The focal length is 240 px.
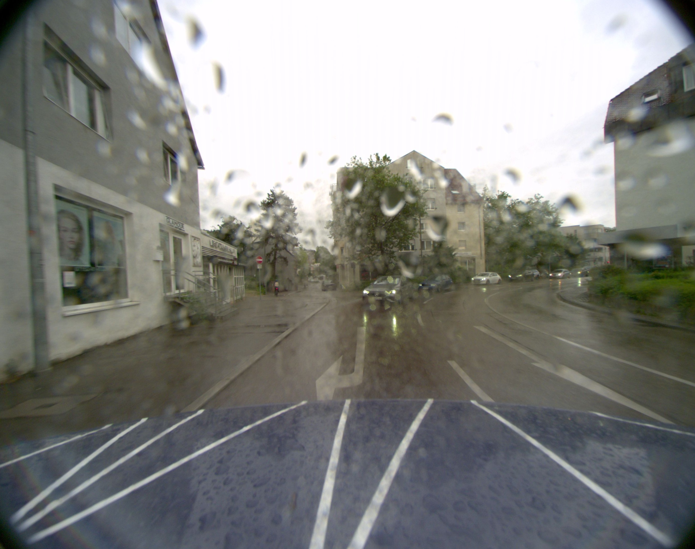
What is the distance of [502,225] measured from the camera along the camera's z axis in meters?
41.3

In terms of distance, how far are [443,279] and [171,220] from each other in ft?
66.7

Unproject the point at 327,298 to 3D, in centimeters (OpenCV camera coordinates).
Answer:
(-162, 166, 1878)

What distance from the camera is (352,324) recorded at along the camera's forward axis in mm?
8288

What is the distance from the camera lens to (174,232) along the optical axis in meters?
8.79

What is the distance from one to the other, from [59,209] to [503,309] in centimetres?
1518

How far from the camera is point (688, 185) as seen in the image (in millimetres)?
12204

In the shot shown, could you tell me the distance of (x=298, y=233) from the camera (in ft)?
138

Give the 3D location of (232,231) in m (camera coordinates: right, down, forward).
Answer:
(-19.23, -7.52, 40.37)

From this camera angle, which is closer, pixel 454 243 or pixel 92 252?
pixel 92 252

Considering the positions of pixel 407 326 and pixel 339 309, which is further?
pixel 339 309

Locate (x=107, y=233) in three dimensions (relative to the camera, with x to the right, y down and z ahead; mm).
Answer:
(-5921, -1059, 5975)

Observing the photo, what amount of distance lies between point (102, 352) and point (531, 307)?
16133 millimetres

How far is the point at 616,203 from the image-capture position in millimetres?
14125

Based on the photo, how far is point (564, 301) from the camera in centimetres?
1388

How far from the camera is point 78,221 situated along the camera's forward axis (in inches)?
204

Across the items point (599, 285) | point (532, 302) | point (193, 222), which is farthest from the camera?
point (532, 302)

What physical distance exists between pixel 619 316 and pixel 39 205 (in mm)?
16392

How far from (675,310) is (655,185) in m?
10.6

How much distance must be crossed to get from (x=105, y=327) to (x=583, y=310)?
16890mm

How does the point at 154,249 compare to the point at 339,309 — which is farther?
the point at 339,309

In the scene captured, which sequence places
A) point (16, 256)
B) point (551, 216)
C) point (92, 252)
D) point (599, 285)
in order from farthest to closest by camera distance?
point (551, 216)
point (599, 285)
point (92, 252)
point (16, 256)

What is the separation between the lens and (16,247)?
12.6ft
